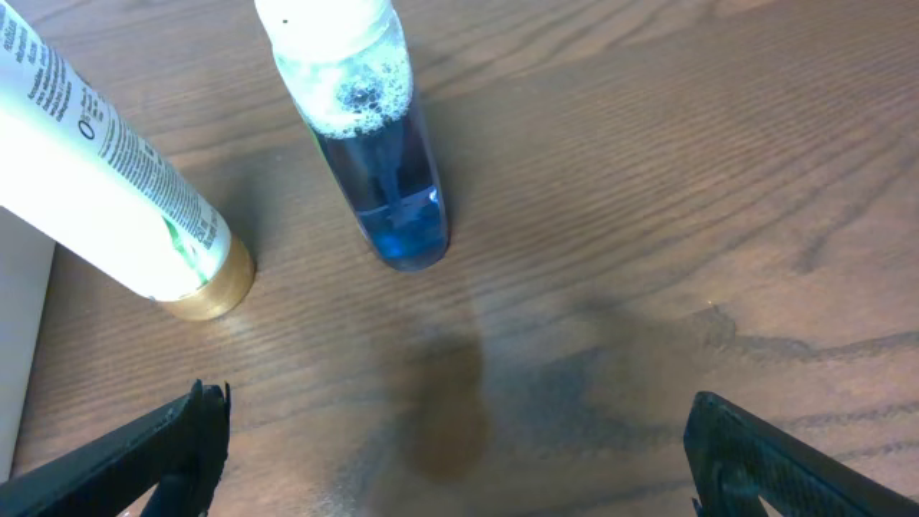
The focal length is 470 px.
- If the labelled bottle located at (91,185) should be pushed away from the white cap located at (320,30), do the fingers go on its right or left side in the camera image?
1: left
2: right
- 2
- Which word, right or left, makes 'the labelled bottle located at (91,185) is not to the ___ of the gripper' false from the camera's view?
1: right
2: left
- 2
